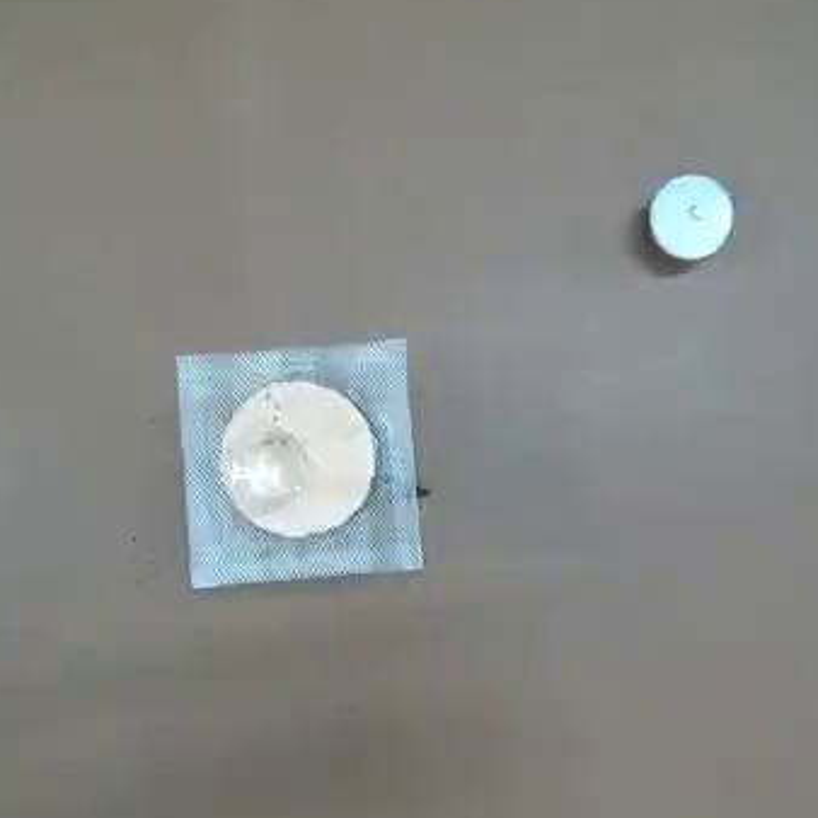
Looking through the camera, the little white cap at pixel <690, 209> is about 58.7 cm away.
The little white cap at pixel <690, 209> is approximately 5.1 cm in width.
